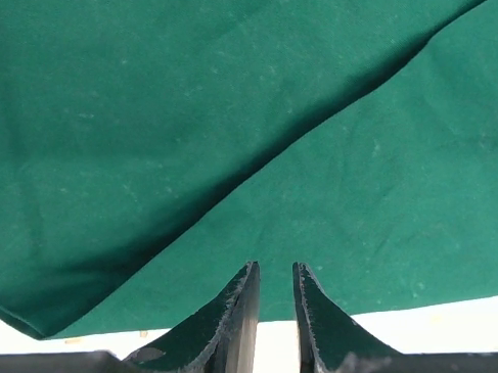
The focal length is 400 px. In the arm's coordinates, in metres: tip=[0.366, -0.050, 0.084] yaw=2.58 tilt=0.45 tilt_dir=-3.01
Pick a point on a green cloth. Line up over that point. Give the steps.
Green cloth: pixel (143, 85)
Where the gripper would land: (234, 181)
Gap right in the picture ≈ -0.035 m
Gap up in the picture ≈ 0.052 m
Picture right, in the arm's axes = (cos(yaw), sin(yaw)) = (cos(2.58), sin(2.58)) = (-0.846, 0.533)
Picture up, in the arm's axes = (-sin(yaw), cos(yaw)) = (-0.533, -0.846)
Move = gap right × picture right + gap up × picture up = -0.035 × (-0.846, 0.533) + 0.052 × (-0.533, -0.846) = (0.002, -0.063) m
Target = tip + move = (0.366, -0.050) + (0.002, -0.063) = (0.368, -0.113) m
Length of the move = √(0.002² + (-0.063)²) = 0.063 m
Lined up already (within 0.02 m)? 0.063 ≥ 0.02, so no
